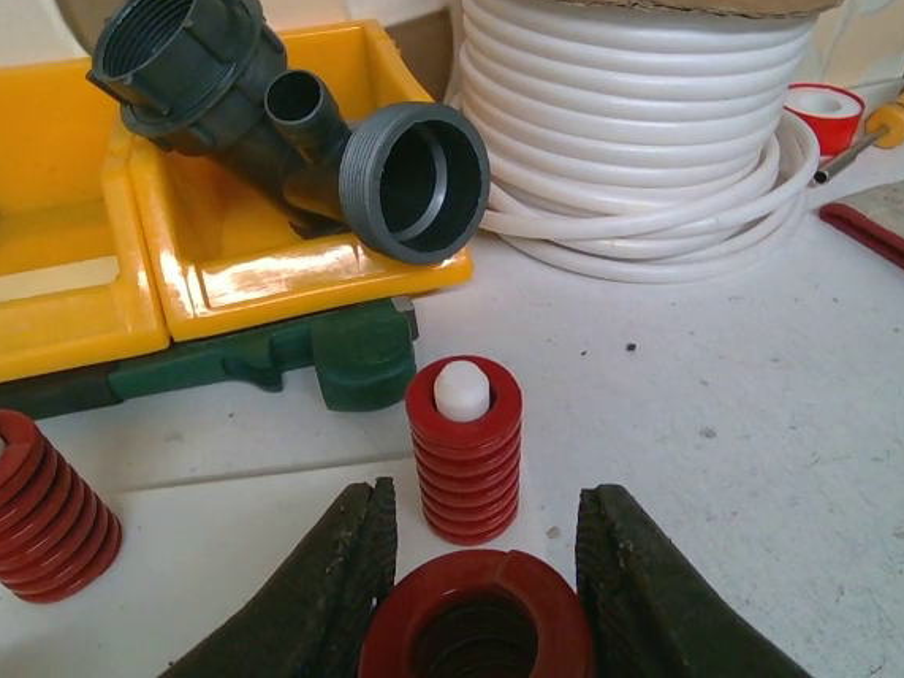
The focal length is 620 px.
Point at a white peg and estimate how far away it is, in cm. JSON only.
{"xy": [461, 387], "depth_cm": 14.9}
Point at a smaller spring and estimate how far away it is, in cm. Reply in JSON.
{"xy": [467, 449], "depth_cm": 14.8}
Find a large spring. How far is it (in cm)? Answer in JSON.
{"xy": [475, 623], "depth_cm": 8.4}
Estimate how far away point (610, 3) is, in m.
0.216
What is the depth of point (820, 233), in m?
0.310
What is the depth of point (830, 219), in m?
0.313
